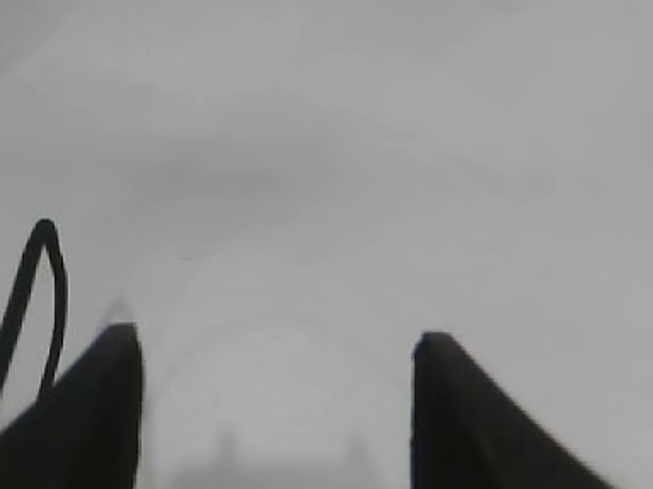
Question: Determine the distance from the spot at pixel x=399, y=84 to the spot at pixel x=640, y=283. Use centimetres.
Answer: 10.0 cm

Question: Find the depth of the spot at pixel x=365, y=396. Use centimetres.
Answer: 26.7 cm

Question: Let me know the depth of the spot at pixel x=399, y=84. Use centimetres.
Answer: 29.8 cm

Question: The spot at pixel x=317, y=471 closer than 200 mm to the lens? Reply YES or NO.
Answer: NO

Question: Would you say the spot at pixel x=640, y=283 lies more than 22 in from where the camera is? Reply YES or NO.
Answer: NO

